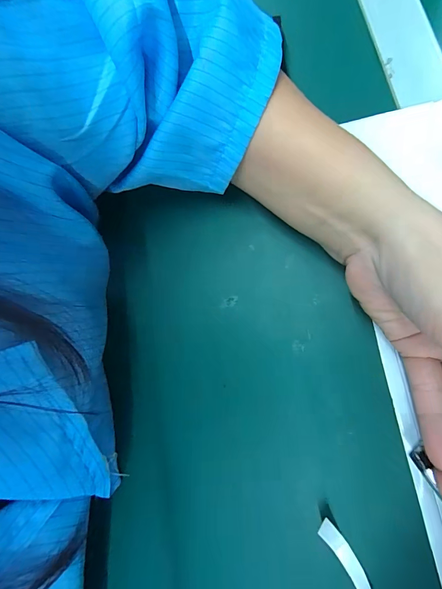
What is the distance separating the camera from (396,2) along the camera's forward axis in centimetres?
22.1

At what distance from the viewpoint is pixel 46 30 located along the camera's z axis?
146 millimetres

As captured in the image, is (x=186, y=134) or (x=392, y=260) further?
(x=186, y=134)

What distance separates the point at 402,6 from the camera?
21.7 centimetres

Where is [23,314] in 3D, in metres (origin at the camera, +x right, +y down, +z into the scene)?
(-0.086, 0.007, 0.163)

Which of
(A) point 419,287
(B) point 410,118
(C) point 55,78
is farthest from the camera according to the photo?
(B) point 410,118

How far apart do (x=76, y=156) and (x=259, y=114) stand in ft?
0.310

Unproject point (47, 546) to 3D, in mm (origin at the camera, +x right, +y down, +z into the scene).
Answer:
(-77, 116, 173)

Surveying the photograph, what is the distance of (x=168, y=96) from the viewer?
0.168m

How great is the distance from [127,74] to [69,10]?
34 millimetres

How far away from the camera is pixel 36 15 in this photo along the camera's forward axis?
14.3cm

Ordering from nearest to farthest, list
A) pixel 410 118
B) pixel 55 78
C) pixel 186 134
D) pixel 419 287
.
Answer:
pixel 419 287
pixel 55 78
pixel 186 134
pixel 410 118

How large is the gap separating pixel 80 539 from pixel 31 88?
8.32 inches

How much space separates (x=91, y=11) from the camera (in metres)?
0.145

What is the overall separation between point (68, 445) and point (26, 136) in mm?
142

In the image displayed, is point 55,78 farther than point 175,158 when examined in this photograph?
No

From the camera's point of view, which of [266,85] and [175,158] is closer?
[266,85]

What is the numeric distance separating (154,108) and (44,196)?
2.75 inches

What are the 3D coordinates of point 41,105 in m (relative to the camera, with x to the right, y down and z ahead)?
(-0.074, -0.081, 0.148)

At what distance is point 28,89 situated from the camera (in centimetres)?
14.4

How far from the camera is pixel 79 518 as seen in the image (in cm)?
18.7

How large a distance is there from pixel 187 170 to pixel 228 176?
0.079 ft

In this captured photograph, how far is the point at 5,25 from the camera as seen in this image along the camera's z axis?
135mm
